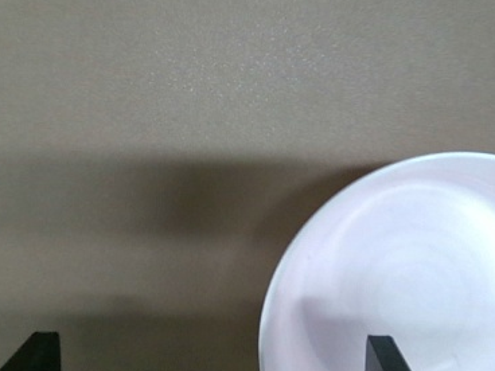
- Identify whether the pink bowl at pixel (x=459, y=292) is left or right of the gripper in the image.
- That's right.
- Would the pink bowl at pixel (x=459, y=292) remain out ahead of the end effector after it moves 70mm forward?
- No.
